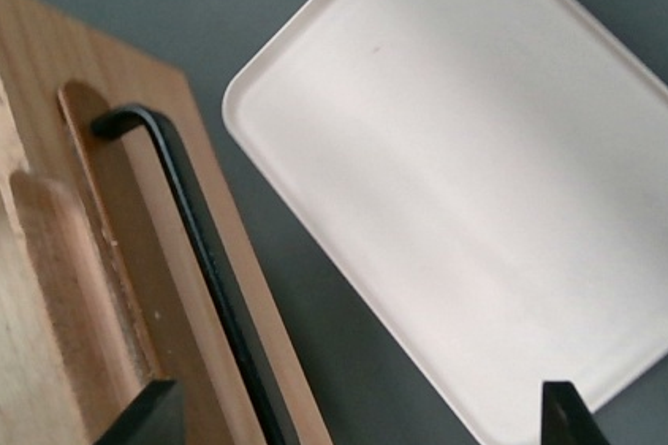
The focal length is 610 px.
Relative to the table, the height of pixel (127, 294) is 27.3 centimeters.
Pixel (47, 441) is 18.2 centimeters above the table.
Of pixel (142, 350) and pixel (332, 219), pixel (332, 219) is lower.
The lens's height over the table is 46.2 centimeters.
